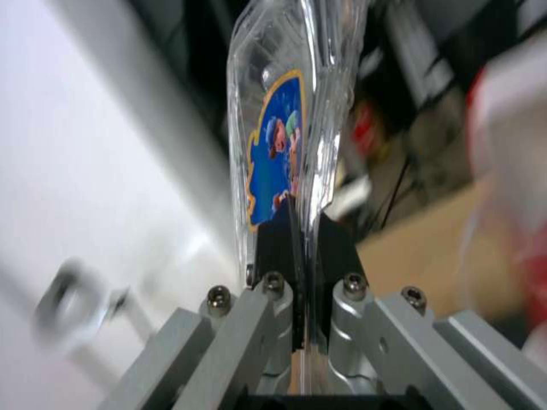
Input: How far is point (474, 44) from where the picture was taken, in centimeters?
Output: roughly 89.6 cm
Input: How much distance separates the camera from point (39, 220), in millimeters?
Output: roughly 882 mm
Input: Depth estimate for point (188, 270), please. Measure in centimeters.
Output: roughly 81.5 cm
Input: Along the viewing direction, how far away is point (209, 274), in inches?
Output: roughly 31.5 in
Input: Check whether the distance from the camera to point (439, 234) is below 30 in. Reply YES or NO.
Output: YES
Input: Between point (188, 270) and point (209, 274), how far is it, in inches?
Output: roughly 2.6 in
